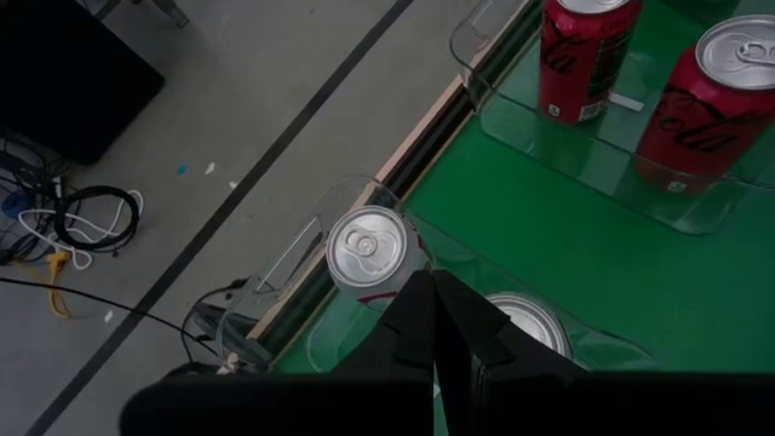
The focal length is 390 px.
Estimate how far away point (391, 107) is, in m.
1.565
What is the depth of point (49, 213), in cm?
190.7
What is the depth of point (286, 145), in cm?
166.2
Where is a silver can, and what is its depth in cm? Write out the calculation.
Location: (375, 248)
Edge pixels: (336, 285), (408, 223)
Size in pixels = sqrt((408 - 336)^2 + (285 - 223)^2) = 95 px
Physical size ≈ 5.8 cm
Distance from the camera = focal length * physical size / size in pixels = 390 * 5.8 / 95 = 23.8 cm
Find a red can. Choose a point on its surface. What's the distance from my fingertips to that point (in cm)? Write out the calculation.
Where the fingertips would meet: at (426, 290), depth ≈ 11.0 cm
Red can: at (587, 24), depth ≈ 26.2 cm
Forward = object depth - fingertip depth = 26.2 - 11.0 = 15.2 cm
Right of the fingertips ≈ 12.3 cm
Down from the fingertips ≈ -15.2 cm
Straight-line distance = sqrt(forward^2 + right^2 + down^2) = sqrt(15.2^2 + 12.3^2 + (-15.2)^2) = 24.8 cm
